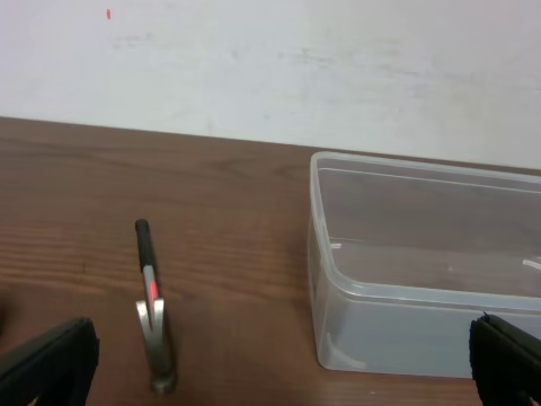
distance from camera to pixel (50, 85)?
1) 0.57 m
2) 0.30 m
3) 1.06 m
Answer: 1)
I want to know how far pixel (475, 164) is from the camera.
1) 0.38 m
2) 0.62 m
Answer: 2)
How far into the scene is pixel (52, 117), counting from the camera?
1) 0.59 m
2) 0.99 m
Answer: 1)
Determine the additional camera distance of pixel (475, 95) over pixel (131, 237).
1) 0.19 m
2) 0.36 m
3) 0.67 m
4) 0.10 m
Answer: 1)
